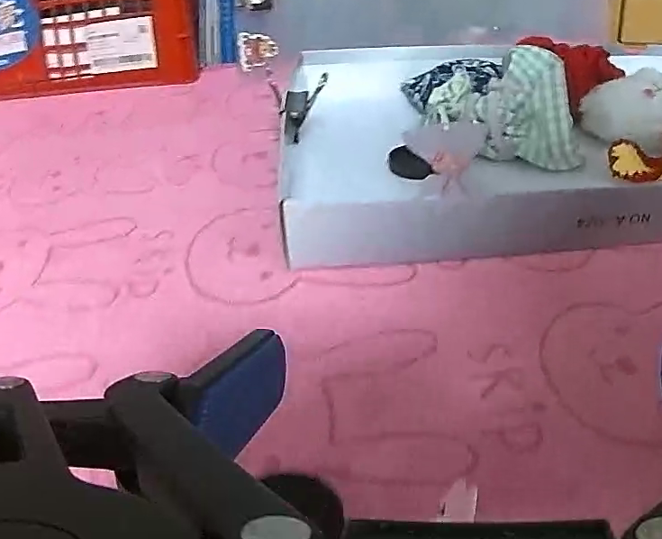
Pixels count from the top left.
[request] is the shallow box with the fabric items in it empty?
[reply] no
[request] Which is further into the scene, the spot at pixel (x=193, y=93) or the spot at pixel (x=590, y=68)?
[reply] That's the spot at pixel (x=193, y=93).
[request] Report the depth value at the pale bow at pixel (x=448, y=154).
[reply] I'd estimate 341 millimetres.
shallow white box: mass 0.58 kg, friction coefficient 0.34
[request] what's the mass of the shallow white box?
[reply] 0.58 kg
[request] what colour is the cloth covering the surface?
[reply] pink
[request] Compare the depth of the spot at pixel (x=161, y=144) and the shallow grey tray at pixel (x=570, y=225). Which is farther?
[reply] It's the spot at pixel (x=161, y=144).
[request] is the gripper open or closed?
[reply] open
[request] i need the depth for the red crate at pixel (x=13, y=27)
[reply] 495 millimetres.
